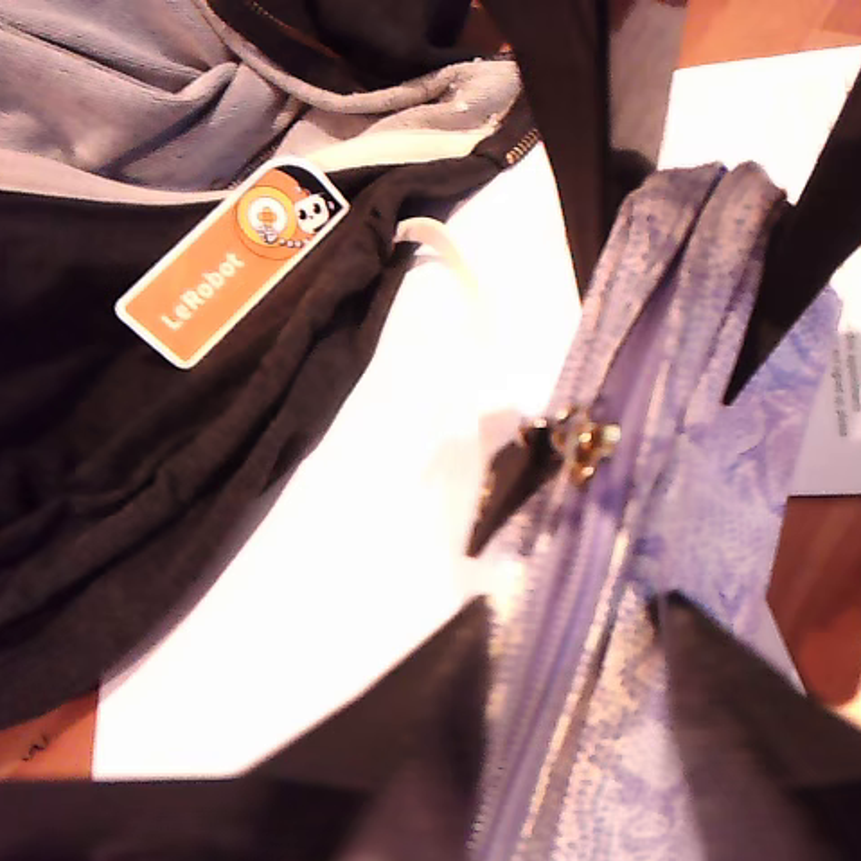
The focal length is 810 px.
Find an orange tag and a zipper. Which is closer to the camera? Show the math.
Orange tag: pixel (270, 223), depth ~ 34.0 cm
Zipper: pixel (597, 439), depth ~ 12.3 cm
Comparison: 12.3 < 34.0
Closer: zipper
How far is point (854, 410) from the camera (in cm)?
25.5
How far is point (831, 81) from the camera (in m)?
0.335
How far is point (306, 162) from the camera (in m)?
0.345
